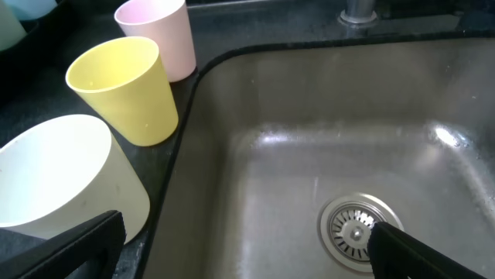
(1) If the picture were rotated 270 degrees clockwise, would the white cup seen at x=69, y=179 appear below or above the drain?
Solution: below
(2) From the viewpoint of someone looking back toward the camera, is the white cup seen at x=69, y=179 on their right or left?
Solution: right
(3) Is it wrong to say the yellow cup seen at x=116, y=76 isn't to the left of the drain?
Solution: yes
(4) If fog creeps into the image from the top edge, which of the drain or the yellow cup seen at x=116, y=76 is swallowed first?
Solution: the yellow cup
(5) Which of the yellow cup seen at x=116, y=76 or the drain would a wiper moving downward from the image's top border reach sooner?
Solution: the yellow cup
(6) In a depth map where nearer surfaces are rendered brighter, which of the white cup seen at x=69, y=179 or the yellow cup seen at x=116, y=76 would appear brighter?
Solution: the white cup
